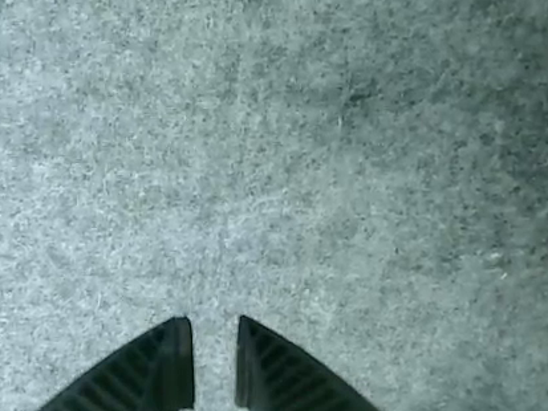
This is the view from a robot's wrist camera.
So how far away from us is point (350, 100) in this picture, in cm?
~18.1 cm
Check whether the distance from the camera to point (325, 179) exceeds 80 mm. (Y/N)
Y
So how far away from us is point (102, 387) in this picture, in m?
~0.107 m
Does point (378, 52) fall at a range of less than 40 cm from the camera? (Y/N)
Y
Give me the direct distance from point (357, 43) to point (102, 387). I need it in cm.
~11.9 cm
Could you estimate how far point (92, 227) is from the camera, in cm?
~17.8 cm
